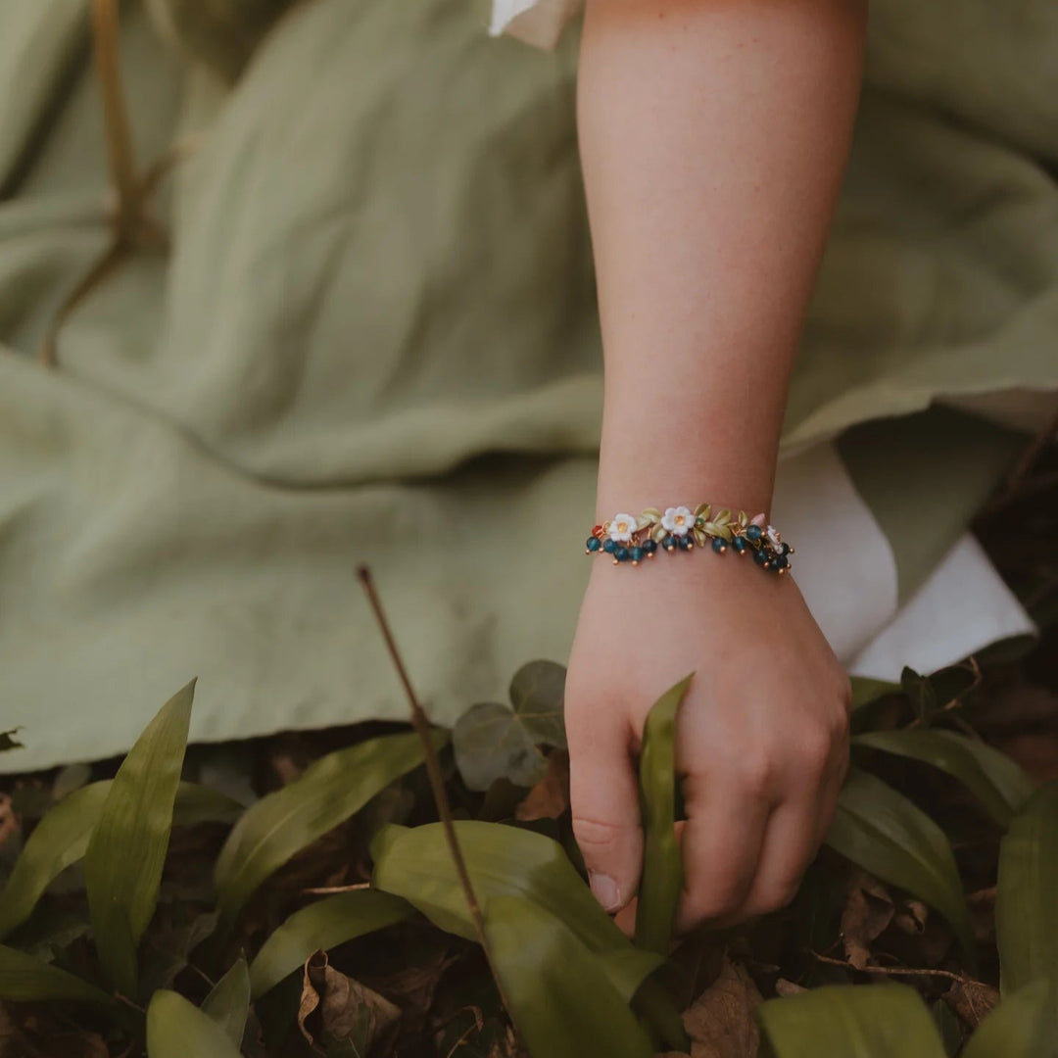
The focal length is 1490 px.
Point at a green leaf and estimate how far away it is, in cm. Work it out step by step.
Position in the image: (135, 839)
Edges: (110, 979), (193, 680)
Apparent size = √((193 − 110)² + (979 − 680)²) = 310 px
Actual size ≈ 9.6 cm
Distance = focal length × actual size ÷ apparent size = 1490 × 9.6 ÷ 310 = 46.1 cm
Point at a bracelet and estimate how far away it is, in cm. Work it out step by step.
Position in the image: (688, 536)
Edges: (593, 531), (792, 548)
Apparent size = √((792 − 593)² + (548 − 531)²) = 200 px
Actual size ≈ 6.3 cm
Distance = focal length × actual size ÷ apparent size = 1490 × 6.3 ÷ 200 = 46.9 cm
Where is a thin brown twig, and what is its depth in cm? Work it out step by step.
Position in the image: (433, 778)
Edges: (362, 565), (509, 1009)
Apparent size = √((509 − 362)² + (1009 − 565)²) = 468 px
Actual size ≈ 11.2 cm
Distance = focal length × actual size ÷ apparent size = 1490 × 11.2 ÷ 468 = 35.7 cm
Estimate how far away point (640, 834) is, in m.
0.46
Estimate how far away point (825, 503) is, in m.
0.61
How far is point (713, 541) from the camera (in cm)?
46.8
